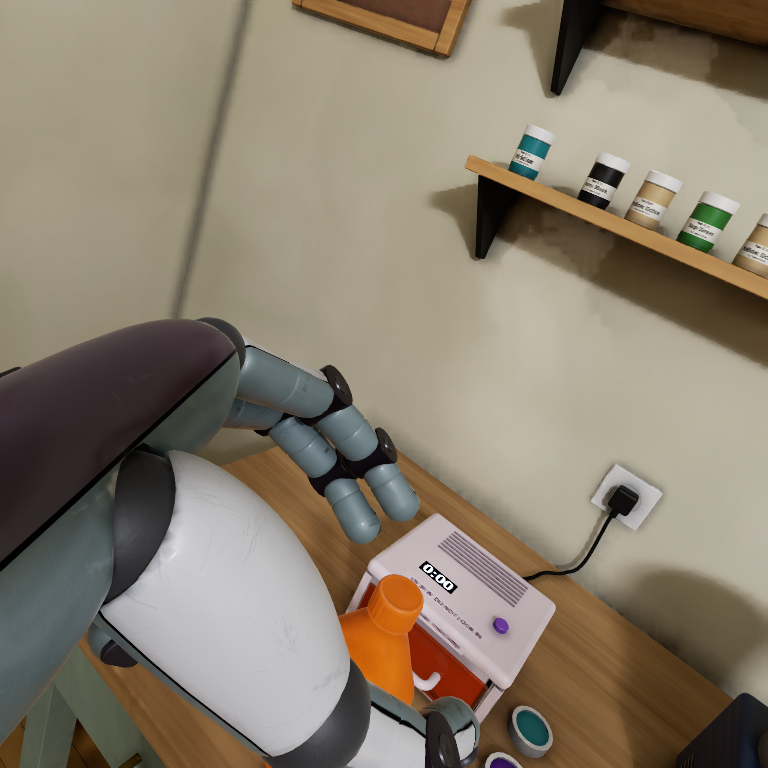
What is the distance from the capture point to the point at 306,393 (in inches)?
6.31

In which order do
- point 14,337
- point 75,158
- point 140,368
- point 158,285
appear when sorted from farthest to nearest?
point 158,285 → point 14,337 → point 75,158 → point 140,368

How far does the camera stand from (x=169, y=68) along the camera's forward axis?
1.146 metres

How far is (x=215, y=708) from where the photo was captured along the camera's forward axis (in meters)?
0.085

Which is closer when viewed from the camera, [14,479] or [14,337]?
[14,479]

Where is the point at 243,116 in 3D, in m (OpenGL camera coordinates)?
(-0.324, 0.617, -1.256)

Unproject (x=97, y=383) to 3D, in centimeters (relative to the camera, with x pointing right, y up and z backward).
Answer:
(-4.4, 0.0, -8.3)

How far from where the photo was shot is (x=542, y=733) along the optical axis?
0.645m

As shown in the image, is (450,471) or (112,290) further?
(112,290)

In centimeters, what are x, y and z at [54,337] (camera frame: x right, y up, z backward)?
(-76.7, 10.8, -126.8)

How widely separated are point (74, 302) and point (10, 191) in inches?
11.17

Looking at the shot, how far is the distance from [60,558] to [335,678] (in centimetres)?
5.3

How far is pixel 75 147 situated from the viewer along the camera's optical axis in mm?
1087

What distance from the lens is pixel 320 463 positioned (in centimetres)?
19.9

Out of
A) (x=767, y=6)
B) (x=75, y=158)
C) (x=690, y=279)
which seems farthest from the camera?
(x=75, y=158)

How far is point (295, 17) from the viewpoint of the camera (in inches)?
44.61

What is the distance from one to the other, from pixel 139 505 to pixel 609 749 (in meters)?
0.804

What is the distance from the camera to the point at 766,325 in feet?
2.532

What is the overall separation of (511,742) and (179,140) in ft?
4.289

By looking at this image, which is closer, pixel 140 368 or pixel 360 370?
pixel 140 368

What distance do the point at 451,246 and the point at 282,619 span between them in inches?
38.99

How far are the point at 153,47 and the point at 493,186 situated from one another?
775 mm

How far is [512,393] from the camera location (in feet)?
3.278
